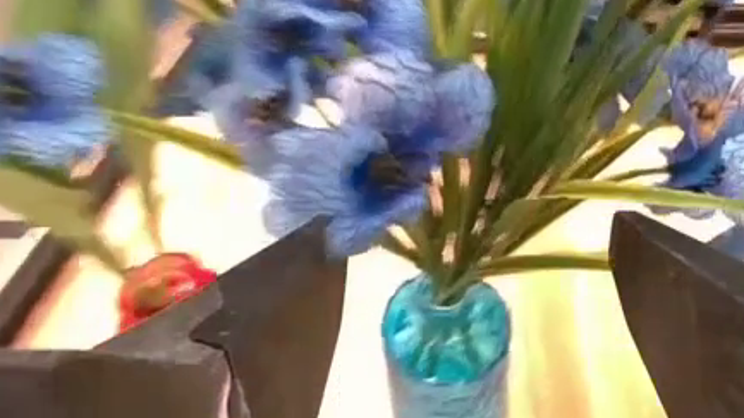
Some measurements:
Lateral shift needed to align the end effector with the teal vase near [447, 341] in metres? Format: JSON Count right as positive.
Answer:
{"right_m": -0.002}
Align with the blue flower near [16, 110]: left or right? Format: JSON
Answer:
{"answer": "left"}
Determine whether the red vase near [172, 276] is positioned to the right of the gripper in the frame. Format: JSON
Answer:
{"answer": false}
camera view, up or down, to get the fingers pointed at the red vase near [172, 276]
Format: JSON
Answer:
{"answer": "down"}
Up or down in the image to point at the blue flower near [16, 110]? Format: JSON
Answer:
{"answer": "up"}
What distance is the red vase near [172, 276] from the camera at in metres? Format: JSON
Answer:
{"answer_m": 0.224}
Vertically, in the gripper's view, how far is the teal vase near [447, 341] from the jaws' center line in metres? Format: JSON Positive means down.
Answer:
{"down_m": 0.112}
